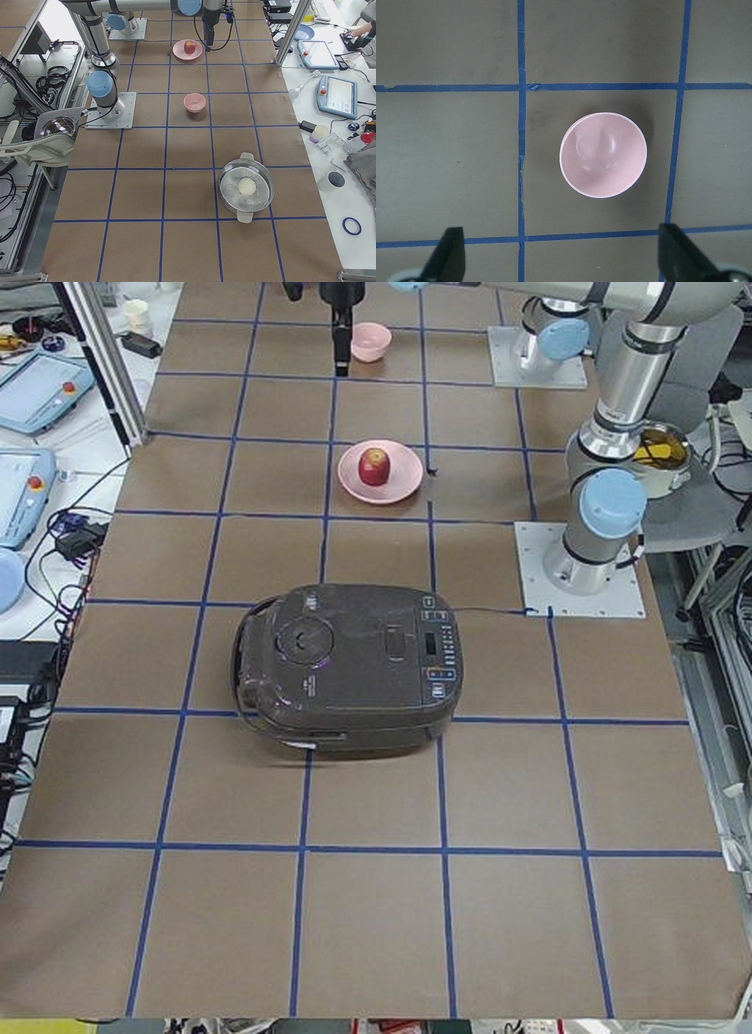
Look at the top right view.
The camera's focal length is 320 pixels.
Prompt: Estimate how far the bowl located at [603, 155] sits to the left or right of the gripper tips. Reply in plain English.
Response: Best guess: 3.4 inches right.

Prompt: What's the distance from my viewpoint to the bowl located at [603, 155]? Reply in plain English.
Response: The depth is 18.7 inches.

